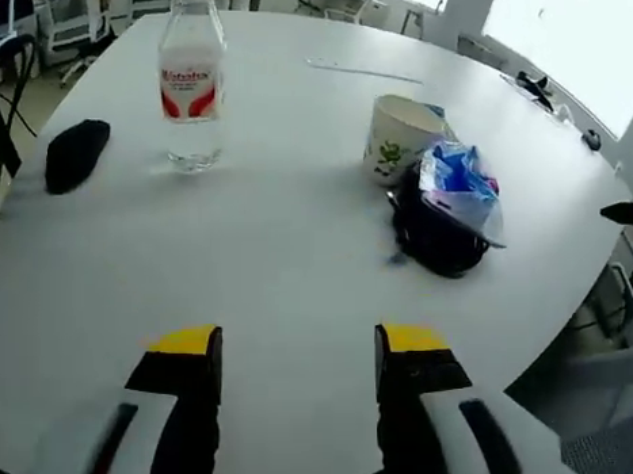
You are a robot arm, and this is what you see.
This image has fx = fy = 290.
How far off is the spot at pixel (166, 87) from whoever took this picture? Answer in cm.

~16.7 centimeters.

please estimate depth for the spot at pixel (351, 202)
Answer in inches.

~10.6 inches.

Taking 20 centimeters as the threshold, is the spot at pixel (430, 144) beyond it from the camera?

Yes.

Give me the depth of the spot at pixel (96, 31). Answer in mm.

~1358 millimeters.

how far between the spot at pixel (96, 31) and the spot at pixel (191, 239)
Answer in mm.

~2635 millimeters.

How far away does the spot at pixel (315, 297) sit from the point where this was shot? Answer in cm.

~20.4 centimeters.

